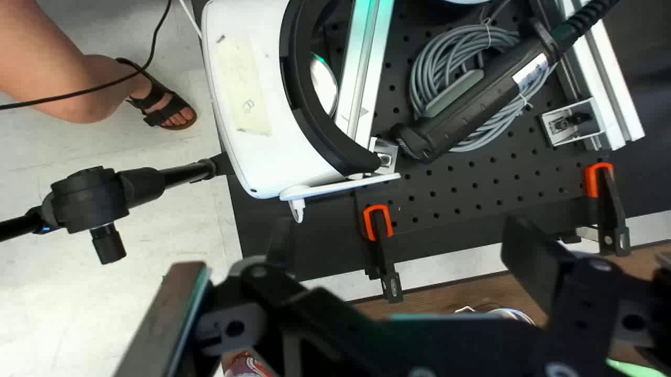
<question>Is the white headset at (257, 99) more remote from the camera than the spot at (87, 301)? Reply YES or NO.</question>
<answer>NO</answer>
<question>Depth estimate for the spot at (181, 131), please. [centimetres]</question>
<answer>It's 117 cm away.</answer>
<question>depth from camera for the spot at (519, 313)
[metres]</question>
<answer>0.49 m from the camera.</answer>
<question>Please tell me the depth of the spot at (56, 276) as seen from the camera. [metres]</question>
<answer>The spot at (56, 276) sits about 1.17 m away.</answer>
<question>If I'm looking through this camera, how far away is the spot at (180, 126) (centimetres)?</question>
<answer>Depth: 112 cm.</answer>
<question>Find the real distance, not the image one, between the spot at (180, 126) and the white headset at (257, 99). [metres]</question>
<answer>I get 0.92 m.</answer>
